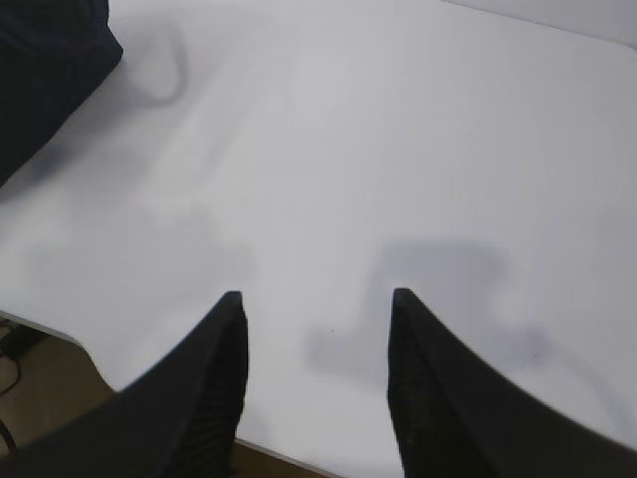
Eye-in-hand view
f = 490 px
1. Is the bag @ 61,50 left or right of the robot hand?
Left
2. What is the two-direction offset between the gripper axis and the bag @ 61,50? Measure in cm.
Left by 17.1 cm / up by 4.0 cm
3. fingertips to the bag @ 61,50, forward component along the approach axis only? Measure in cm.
26.5 cm
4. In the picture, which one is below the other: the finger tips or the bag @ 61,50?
The finger tips
